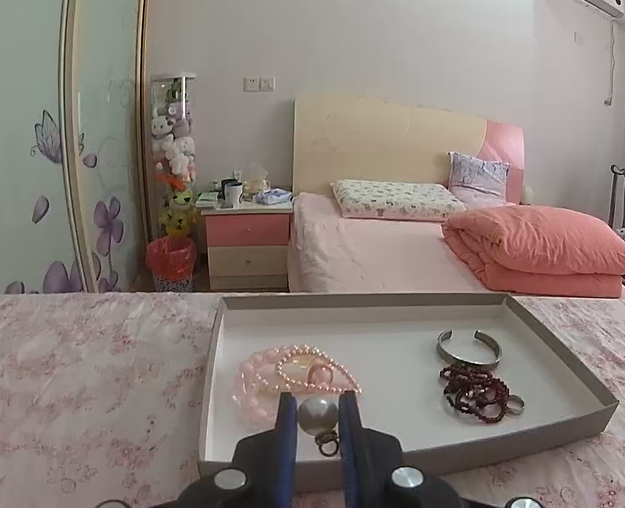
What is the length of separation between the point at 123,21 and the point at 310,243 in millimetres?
1545

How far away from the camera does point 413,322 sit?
406 mm

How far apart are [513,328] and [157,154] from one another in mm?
1985

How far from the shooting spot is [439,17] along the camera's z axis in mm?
2008

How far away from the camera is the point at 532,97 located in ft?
7.28

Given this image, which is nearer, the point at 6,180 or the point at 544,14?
the point at 6,180

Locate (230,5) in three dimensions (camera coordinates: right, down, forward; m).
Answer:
(-0.469, -1.461, 1.891)

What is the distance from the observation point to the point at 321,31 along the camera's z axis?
6.575 ft

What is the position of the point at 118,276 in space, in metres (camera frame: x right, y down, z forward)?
(-0.970, 0.087, 1.783)

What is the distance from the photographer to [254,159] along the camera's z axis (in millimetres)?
2221

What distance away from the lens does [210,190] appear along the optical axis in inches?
87.75

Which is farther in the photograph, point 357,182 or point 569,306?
point 357,182

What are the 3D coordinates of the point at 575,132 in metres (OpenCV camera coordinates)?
(1.934, -0.988, 2.323)

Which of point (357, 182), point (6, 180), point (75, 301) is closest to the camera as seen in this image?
point (75, 301)

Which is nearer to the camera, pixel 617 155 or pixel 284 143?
pixel 284 143

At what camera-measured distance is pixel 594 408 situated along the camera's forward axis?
25.4cm

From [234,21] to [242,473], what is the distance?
2.37m

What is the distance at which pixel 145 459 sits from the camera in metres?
0.22

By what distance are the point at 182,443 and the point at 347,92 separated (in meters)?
2.21

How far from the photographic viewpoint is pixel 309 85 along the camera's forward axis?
6.928ft

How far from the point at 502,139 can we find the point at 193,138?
189.8cm

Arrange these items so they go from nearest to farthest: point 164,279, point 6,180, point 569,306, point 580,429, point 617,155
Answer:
1. point 580,429
2. point 569,306
3. point 6,180
4. point 164,279
5. point 617,155

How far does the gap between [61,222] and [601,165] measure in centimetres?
349.3
